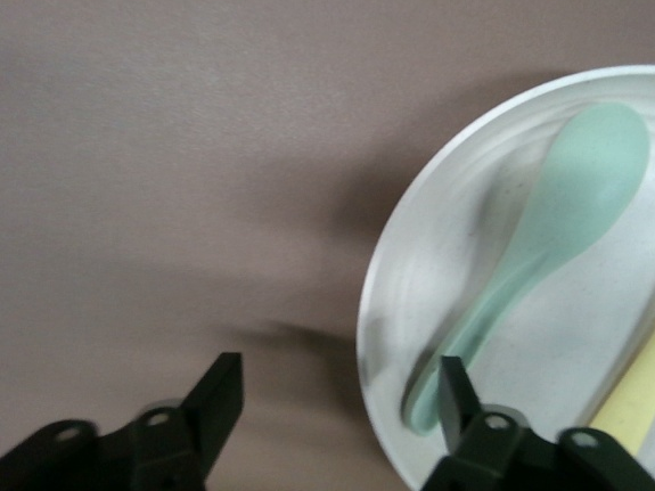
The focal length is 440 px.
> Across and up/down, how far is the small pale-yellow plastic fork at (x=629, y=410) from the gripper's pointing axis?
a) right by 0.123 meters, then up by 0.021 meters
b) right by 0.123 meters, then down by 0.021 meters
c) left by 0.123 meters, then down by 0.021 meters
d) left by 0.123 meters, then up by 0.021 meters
b) right by 0.123 meters, then down by 0.021 meters
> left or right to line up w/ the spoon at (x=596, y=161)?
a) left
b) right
b) right
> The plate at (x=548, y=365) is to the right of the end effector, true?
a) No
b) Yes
b) Yes
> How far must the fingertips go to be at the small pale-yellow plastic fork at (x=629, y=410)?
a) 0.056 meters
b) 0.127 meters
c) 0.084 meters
b) 0.127 meters
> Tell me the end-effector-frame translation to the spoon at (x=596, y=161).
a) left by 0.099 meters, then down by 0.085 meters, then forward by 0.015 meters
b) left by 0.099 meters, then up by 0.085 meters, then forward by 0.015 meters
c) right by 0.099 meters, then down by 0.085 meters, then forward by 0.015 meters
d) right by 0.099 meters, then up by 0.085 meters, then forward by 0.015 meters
d) right by 0.099 meters, then up by 0.085 meters, then forward by 0.015 meters
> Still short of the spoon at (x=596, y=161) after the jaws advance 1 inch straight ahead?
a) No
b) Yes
a) No
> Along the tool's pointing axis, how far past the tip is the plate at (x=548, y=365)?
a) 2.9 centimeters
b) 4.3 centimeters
a) 2.9 centimeters
